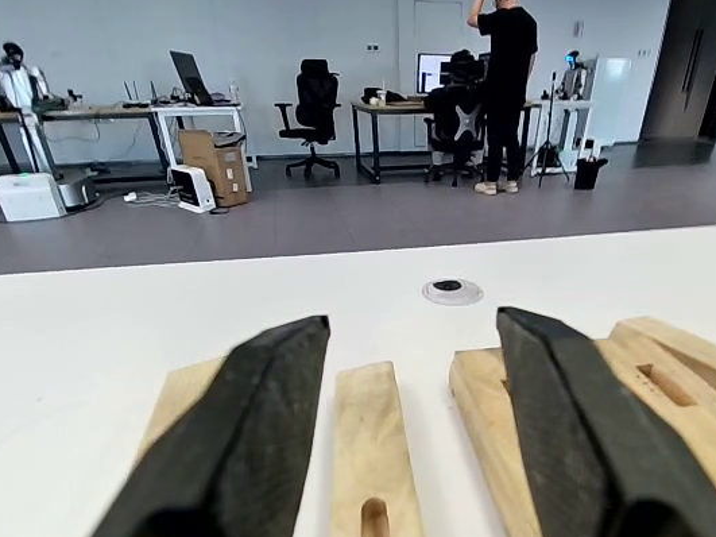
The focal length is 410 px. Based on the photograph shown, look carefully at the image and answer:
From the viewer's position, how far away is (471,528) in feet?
0.552

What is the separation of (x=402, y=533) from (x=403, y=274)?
11.81 inches

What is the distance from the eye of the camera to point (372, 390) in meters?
0.222

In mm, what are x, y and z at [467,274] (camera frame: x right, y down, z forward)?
(115, 6, 423)

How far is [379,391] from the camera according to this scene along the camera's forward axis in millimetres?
220

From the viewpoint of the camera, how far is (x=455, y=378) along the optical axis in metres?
0.236

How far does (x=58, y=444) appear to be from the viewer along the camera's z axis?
24.4 centimetres

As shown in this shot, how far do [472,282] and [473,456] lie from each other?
22.6 centimetres

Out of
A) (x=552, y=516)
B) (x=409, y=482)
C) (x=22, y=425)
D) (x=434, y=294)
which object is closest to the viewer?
(x=552, y=516)

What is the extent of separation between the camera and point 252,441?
61 mm

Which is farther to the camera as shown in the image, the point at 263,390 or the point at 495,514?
the point at 495,514

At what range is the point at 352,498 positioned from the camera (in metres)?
0.161

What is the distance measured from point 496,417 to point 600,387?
0.488 feet

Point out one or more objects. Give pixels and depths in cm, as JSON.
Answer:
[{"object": "leg", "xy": [372, 501], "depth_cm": 16.0}]

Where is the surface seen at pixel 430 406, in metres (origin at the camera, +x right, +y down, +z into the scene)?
(0.045, 0.085, 0.241)

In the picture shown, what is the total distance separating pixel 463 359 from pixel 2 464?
26.7 centimetres

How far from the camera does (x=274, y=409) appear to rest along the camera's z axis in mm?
69

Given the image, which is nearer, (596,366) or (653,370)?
(596,366)
